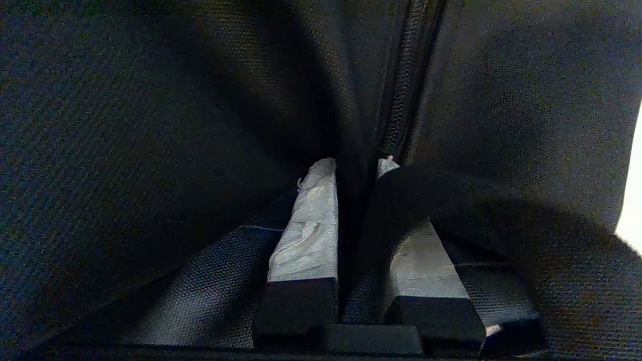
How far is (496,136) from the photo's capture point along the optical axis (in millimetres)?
167
